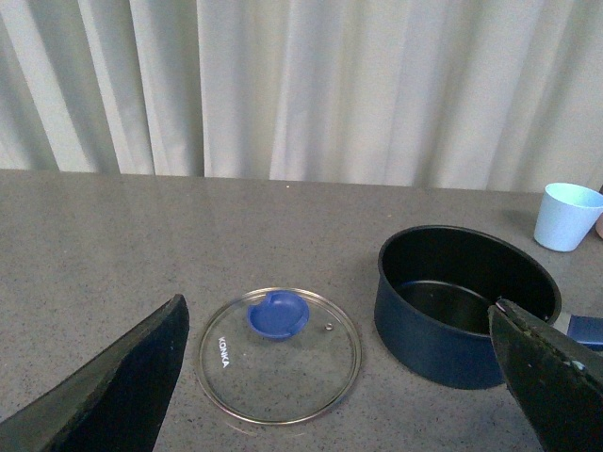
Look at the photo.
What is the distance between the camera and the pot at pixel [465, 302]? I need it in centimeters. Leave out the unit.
44.4
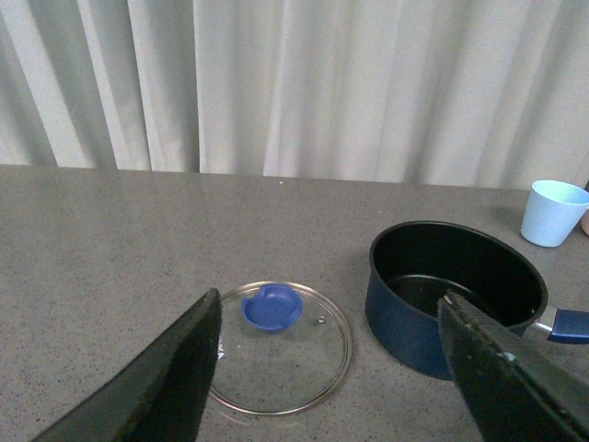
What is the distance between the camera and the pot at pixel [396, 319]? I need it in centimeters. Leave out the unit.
34.2
